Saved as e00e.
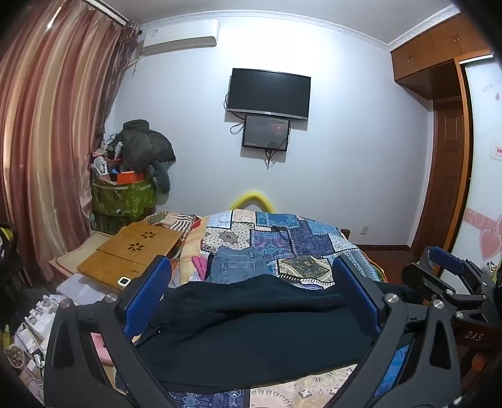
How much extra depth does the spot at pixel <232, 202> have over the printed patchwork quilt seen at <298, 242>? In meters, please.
About 0.93 metres.

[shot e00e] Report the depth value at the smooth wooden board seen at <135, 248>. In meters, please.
About 0.75 metres.

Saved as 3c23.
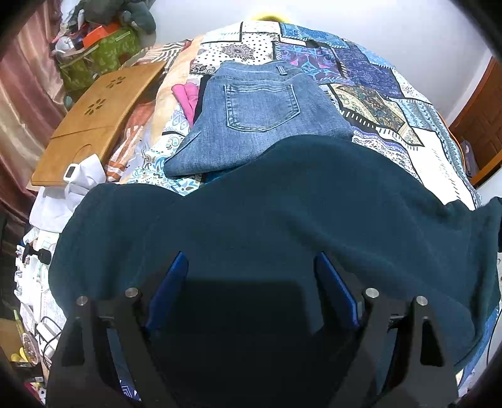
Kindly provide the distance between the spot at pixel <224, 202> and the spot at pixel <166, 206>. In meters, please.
About 0.06 metres.

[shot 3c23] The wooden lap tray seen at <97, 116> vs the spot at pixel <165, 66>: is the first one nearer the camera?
Yes.

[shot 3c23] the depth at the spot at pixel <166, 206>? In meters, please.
About 0.16 metres.

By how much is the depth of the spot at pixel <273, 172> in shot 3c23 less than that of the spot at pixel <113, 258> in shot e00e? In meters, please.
0.47 metres.

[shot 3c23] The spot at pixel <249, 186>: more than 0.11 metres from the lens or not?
Yes.

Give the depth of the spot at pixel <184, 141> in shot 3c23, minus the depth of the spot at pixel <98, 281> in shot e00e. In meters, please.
-0.24 metres.

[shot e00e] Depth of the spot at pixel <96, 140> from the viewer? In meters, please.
About 1.42 metres.

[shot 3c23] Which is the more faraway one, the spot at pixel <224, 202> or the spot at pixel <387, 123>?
The spot at pixel <387, 123>.

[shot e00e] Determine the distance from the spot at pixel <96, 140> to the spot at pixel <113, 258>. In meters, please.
About 1.55 metres.

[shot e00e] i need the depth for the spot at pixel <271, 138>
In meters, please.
About 1.61 metres.

